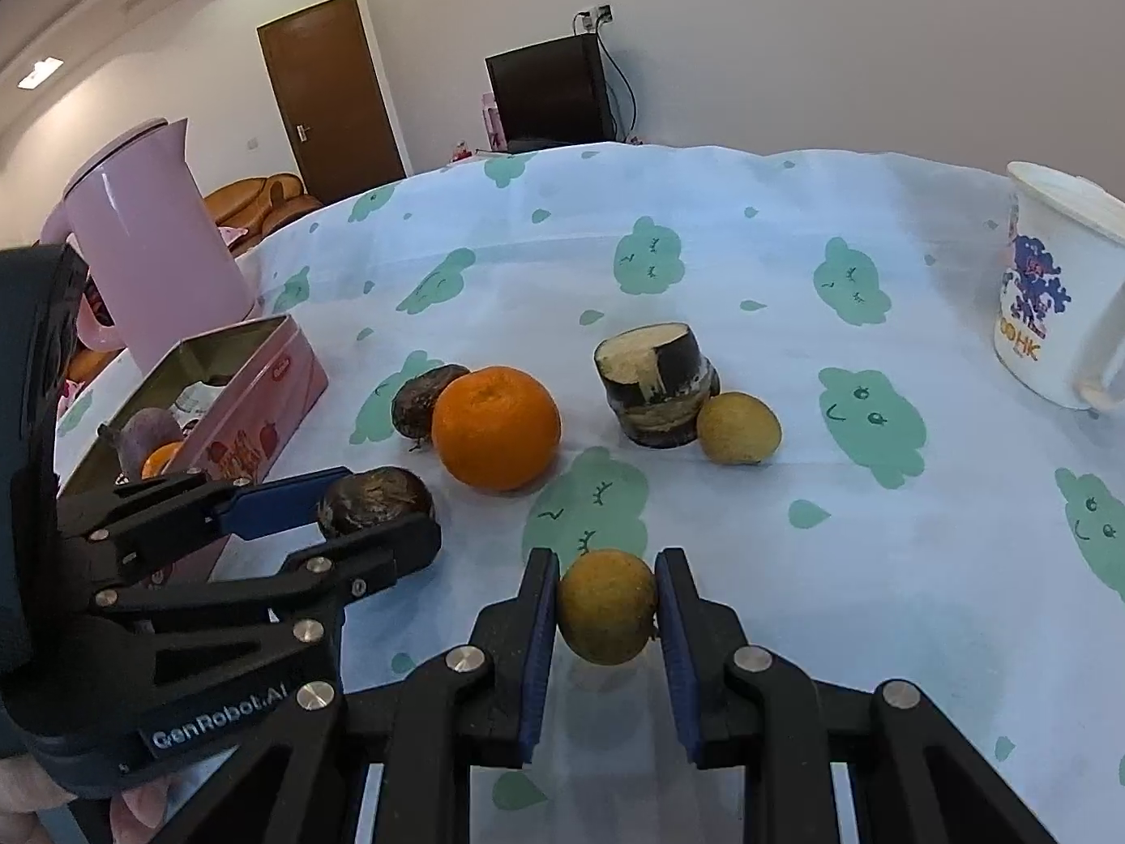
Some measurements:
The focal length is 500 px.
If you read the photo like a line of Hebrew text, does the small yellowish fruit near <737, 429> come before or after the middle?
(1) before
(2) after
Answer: (1)
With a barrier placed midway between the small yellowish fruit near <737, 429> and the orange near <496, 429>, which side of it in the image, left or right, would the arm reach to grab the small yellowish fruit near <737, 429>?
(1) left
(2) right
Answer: (2)
